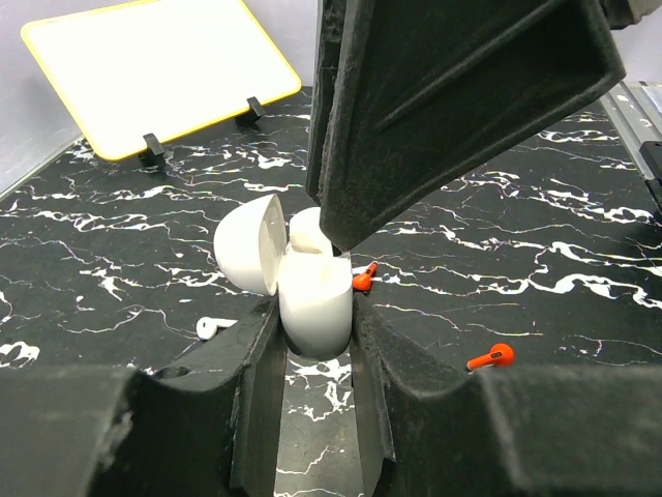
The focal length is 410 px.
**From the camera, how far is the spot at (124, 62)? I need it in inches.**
20.1

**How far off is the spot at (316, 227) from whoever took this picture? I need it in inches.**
5.0

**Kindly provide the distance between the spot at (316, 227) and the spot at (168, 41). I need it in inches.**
21.2

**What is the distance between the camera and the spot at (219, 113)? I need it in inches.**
20.9

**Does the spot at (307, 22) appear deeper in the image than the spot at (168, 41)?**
Yes

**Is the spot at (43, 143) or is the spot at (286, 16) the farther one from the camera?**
spot at (286, 16)

